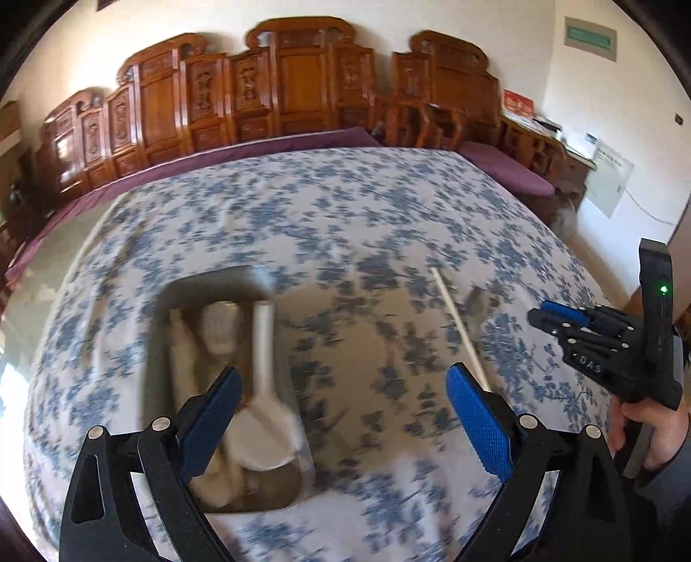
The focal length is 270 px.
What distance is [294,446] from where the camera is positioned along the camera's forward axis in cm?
16.2

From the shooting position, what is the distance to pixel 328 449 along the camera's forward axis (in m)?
0.185

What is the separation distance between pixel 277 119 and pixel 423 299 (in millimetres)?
1159

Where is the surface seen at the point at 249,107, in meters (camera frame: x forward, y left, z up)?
(0.943, 0.440, 0.854)

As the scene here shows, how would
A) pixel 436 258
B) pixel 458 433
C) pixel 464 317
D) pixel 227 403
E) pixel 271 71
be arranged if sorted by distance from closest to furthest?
1. pixel 227 403
2. pixel 458 433
3. pixel 464 317
4. pixel 436 258
5. pixel 271 71

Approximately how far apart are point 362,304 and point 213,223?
11.00 inches

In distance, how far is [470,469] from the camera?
0.555ft

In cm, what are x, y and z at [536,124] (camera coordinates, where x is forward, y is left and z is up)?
(112.2, -124.4, 110.5)

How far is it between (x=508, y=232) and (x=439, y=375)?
0.325 metres

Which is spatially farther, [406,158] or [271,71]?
[271,71]

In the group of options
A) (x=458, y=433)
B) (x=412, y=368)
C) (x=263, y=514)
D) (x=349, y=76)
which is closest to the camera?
(x=263, y=514)

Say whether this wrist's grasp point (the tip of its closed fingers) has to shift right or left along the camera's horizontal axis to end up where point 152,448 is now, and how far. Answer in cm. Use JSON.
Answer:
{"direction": "left", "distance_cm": 5.7}

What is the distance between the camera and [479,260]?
1.126 ft

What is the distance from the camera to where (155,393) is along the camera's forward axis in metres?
0.164

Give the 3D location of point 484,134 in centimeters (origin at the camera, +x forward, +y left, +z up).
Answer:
(120.4, -82.6, 94.5)

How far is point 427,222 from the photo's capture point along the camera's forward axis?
39.6 cm

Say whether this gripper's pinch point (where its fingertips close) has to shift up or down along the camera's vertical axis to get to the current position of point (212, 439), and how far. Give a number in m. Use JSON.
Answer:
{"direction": "down", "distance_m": 0.018}

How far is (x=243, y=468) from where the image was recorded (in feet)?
0.537

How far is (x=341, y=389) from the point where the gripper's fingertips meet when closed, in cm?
10.2

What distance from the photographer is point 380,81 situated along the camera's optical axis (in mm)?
1007

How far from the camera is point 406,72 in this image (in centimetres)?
97.1

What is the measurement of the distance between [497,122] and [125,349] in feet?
6.026

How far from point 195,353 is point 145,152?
131.8cm

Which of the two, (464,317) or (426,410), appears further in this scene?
(464,317)

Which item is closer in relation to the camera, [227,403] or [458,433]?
[227,403]

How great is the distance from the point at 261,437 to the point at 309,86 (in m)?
1.322

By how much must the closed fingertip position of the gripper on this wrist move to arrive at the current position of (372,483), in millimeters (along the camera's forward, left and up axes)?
(36, -22, -111)
